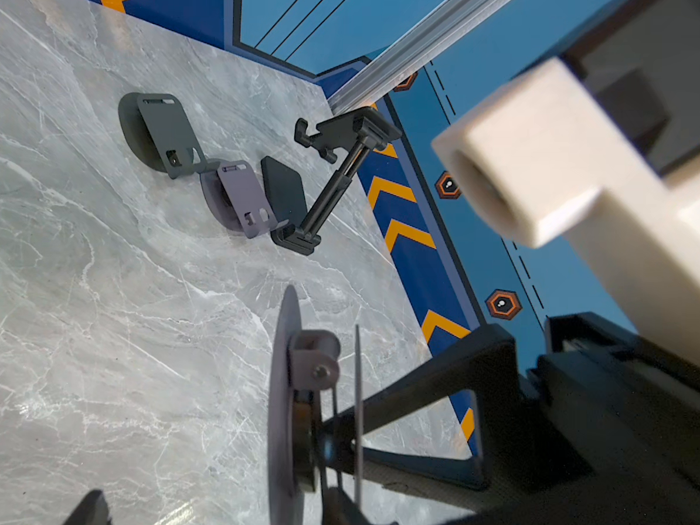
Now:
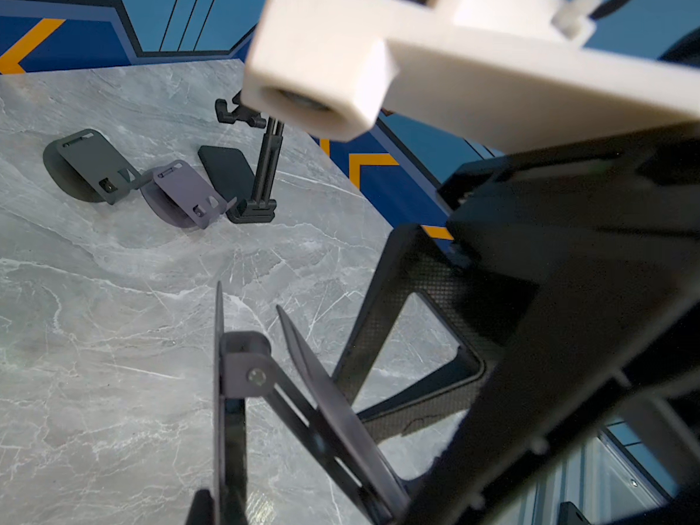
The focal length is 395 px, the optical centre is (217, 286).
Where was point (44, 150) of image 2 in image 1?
[122, 97]
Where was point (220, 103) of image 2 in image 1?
[301, 123]
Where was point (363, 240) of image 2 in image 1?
[382, 307]
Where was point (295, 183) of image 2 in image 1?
[338, 227]
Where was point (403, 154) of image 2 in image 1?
[443, 240]
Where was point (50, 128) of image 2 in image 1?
[133, 78]
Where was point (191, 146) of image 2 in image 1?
[256, 152]
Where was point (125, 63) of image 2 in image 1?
[219, 45]
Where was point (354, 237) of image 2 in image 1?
[376, 301]
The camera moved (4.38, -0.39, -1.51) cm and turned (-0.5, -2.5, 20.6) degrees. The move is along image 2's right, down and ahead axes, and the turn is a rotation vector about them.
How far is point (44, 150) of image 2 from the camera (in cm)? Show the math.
In image 1: (122, 97)
Lens distortion: small, but non-square pixels can throw off triangulation
Depth ~ 38.7 cm
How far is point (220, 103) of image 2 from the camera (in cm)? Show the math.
In image 1: (301, 123)
Lens distortion: small, but non-square pixels can throw off triangulation
Depth ~ 45.9 cm
